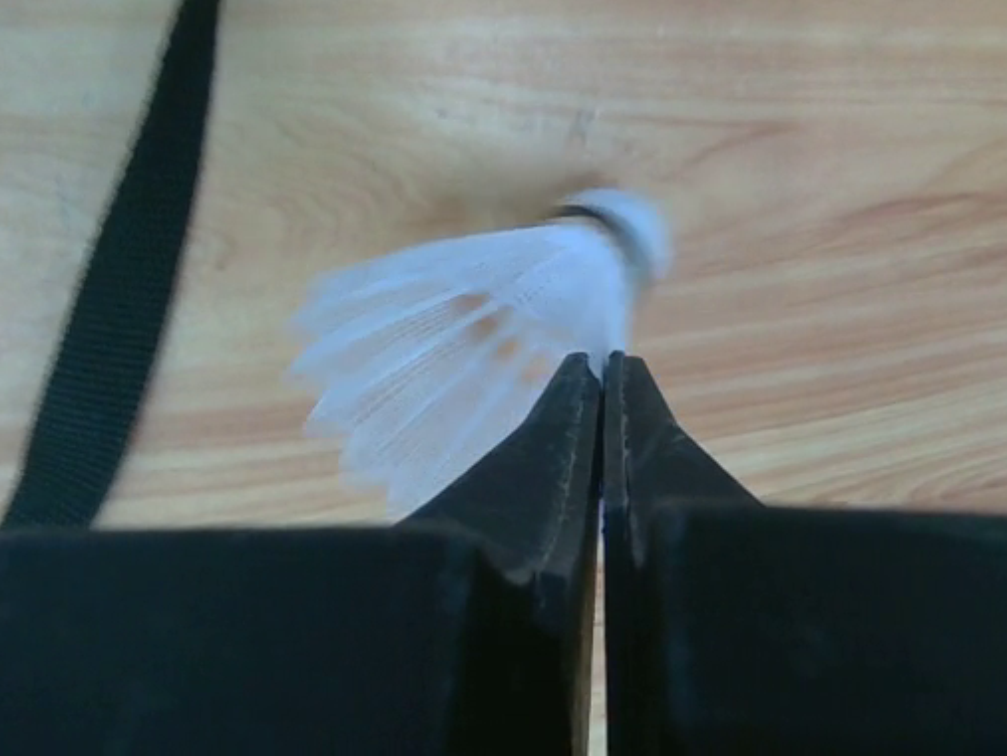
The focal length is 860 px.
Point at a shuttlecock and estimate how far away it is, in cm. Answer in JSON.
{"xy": [442, 329], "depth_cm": 19.9}
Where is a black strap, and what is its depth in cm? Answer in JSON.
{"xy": [114, 329], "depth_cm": 17.7}
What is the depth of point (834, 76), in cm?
21.0
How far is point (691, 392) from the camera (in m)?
0.225
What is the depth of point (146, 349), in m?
0.180
